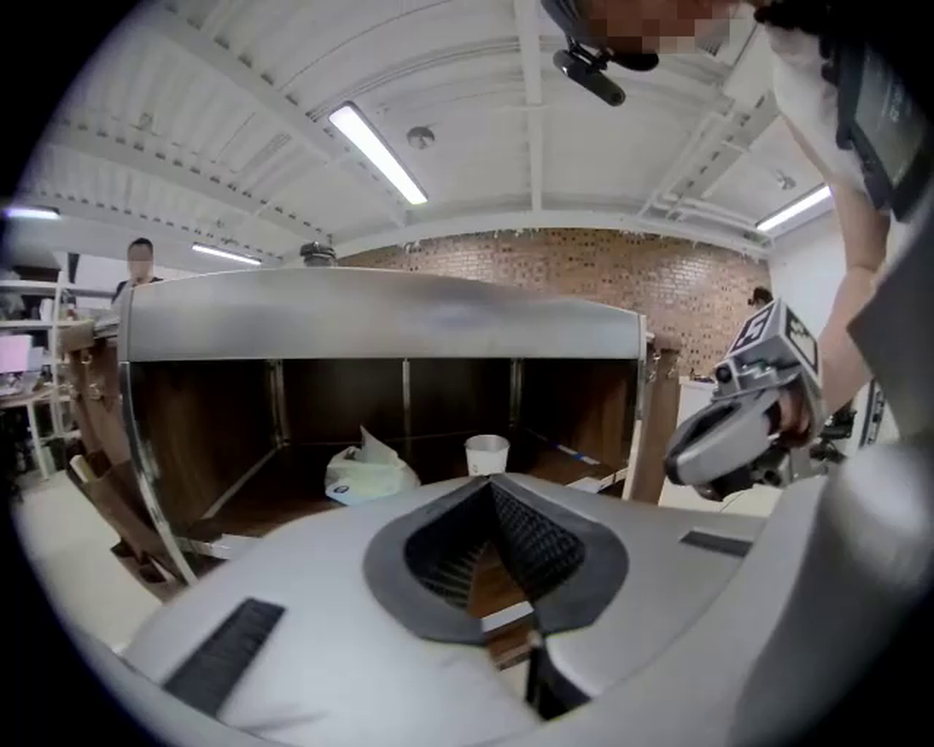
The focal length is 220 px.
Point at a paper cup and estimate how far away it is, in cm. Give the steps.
Location: (491, 453)
Edges: (467, 455), (507, 455)
Apparent span = 507 - 467 = 40 px
True span ≈ 6.1 cm
Depth = focal length · true span / apparent span = 220 · 6.1 / 40 = 33.5 cm
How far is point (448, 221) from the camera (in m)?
2.300
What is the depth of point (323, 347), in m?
0.162
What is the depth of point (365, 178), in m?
1.567
